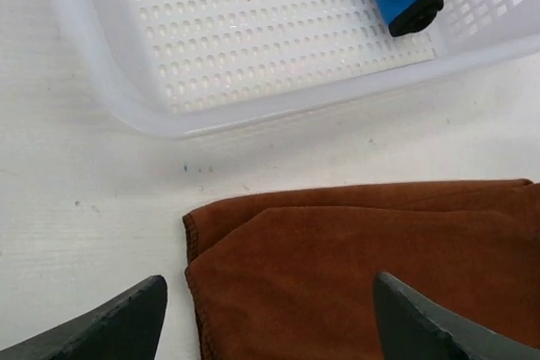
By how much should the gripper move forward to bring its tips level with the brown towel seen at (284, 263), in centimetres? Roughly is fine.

9 centimetres

